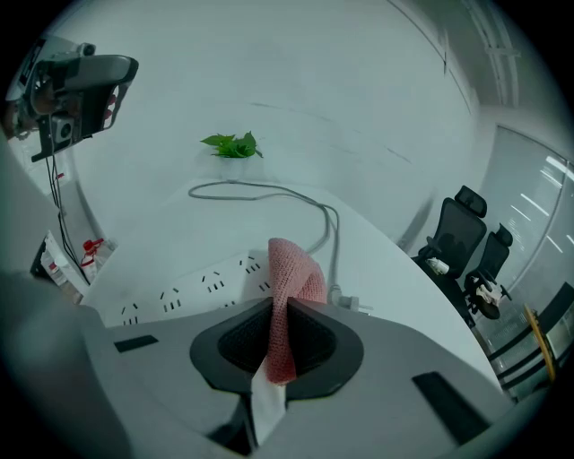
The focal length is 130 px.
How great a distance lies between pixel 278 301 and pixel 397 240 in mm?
1585

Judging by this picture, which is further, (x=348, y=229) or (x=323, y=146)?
(x=323, y=146)

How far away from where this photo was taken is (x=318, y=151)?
56.3 cm

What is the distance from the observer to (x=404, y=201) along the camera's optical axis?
2.864ft

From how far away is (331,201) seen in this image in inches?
19.89

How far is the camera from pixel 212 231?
0.776ft

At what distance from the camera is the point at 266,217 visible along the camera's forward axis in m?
0.314

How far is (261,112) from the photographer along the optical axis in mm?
427

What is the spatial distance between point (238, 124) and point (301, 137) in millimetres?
267

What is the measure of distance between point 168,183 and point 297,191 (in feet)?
1.904

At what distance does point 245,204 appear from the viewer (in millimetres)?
350

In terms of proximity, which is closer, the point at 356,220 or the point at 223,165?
the point at 356,220

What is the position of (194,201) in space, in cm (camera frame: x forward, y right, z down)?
(32.3, -24.9, -8.0)

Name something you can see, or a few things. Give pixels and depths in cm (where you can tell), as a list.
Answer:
- pink cloth (285, 296): 9.6 cm
- strip (193, 287)

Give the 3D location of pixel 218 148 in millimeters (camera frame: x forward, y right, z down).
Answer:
(397, -233, -283)

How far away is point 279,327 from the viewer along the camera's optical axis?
0.085 meters

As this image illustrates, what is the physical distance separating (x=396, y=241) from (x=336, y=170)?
112.4 cm

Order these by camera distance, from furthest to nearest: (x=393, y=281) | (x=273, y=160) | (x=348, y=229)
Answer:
(x=273, y=160) > (x=348, y=229) > (x=393, y=281)
